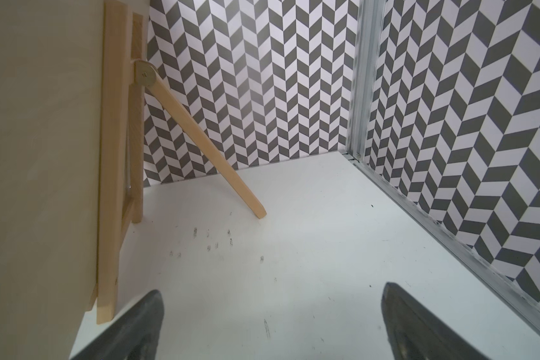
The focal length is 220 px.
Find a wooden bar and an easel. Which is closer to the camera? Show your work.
Wooden bar: at (118, 13), depth ≈ 14.8 cm
Easel: at (128, 74), depth ≈ 17.0 cm
Depths: 14.8 < 17.0
Closer: wooden bar
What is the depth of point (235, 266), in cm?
27.1
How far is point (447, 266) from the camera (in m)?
0.255
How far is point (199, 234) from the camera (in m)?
0.324
